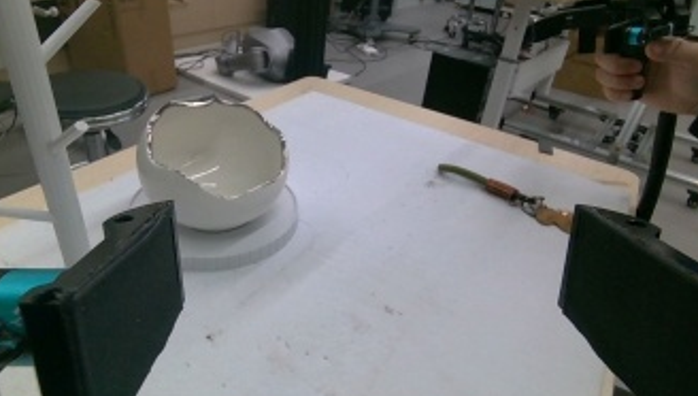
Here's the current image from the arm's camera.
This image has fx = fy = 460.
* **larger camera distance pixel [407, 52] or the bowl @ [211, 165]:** pixel [407, 52]
